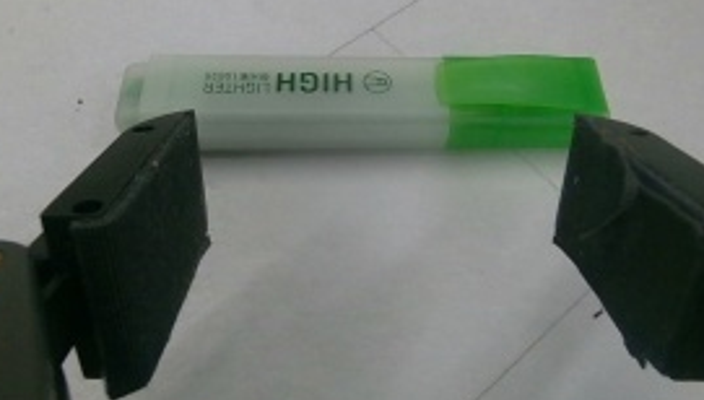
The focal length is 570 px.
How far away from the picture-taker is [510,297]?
0.128m

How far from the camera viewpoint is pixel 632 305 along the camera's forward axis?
90 millimetres

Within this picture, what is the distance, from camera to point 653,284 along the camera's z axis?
84 mm

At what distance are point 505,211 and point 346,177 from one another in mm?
40

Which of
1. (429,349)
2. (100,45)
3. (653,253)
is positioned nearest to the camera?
(653,253)

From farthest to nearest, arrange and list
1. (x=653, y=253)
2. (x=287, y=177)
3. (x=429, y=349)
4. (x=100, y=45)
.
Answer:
(x=100, y=45)
(x=287, y=177)
(x=429, y=349)
(x=653, y=253)

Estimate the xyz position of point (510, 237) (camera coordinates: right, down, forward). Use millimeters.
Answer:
(38, 9, 135)

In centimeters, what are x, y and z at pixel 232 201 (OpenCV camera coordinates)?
(-3.0, 0.0, 13.9)

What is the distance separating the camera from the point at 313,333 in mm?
123

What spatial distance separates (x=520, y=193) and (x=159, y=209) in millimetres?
90

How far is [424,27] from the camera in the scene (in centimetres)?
16.8

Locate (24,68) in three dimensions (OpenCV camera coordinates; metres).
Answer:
(-0.093, -0.037, 0.159)

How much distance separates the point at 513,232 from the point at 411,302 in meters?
0.031

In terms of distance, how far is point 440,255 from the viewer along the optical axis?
133 mm

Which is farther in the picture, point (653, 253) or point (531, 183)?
point (531, 183)

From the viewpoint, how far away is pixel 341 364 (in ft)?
0.394

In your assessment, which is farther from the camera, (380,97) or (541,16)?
(541,16)

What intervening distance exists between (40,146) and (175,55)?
4.3 centimetres

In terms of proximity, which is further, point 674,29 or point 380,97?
point 674,29

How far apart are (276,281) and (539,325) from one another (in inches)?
2.35

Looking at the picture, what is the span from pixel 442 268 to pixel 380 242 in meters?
0.016

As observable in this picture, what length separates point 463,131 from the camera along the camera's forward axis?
139 mm

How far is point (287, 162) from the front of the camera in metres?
0.145
